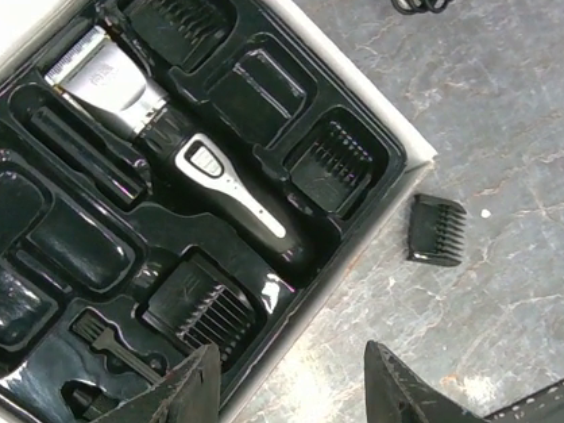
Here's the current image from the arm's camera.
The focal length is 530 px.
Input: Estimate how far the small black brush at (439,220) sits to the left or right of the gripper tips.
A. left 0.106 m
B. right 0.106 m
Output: B.
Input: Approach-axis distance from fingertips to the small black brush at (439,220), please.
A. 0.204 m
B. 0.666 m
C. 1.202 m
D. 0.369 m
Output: A.
